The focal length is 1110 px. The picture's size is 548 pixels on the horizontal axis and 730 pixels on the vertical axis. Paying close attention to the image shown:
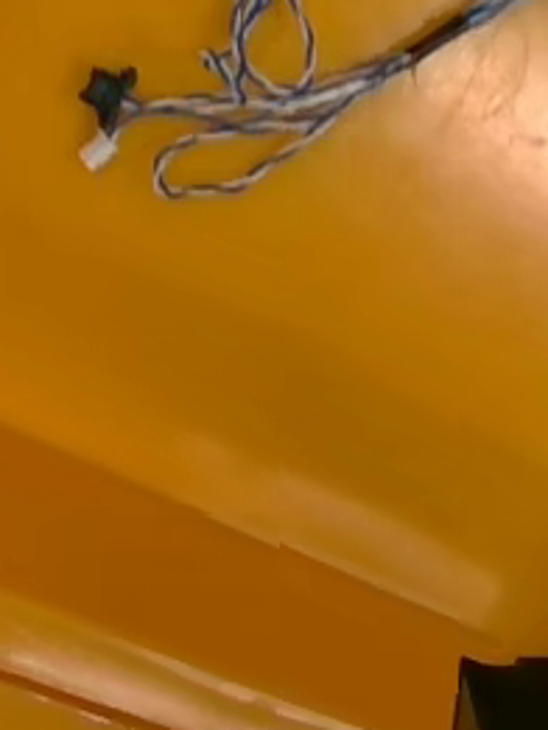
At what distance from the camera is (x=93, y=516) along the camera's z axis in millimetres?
259

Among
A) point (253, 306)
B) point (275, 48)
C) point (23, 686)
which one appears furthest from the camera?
point (253, 306)

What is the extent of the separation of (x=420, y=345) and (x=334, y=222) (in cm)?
4.3

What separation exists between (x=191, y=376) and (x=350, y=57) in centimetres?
8.7

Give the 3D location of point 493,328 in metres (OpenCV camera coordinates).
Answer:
(0.058, -0.010, 0.301)

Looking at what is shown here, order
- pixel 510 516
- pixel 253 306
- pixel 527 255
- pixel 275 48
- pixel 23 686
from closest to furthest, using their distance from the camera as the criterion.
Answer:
pixel 23 686 < pixel 275 48 < pixel 253 306 < pixel 527 255 < pixel 510 516

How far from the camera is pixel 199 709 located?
234mm

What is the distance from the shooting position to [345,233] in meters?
0.276

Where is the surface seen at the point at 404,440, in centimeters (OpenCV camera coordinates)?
(3.4, 1.9, 30.4)

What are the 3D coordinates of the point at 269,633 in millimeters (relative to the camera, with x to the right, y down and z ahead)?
(-1, 59, 261)

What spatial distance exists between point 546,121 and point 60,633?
0.171 m

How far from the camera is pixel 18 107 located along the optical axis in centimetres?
24.0

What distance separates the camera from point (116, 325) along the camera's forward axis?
0.874 ft

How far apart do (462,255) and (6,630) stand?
0.479 ft

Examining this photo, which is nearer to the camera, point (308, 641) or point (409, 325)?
point (308, 641)

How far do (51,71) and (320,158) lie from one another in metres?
0.069

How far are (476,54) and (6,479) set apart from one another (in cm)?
15.1

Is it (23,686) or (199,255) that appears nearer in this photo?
(23,686)

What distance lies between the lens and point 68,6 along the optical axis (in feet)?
0.770

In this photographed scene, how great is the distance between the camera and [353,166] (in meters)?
0.270

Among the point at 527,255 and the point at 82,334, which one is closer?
the point at 82,334

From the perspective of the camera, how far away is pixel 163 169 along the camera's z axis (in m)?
0.255

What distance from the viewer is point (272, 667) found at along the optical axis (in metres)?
0.250
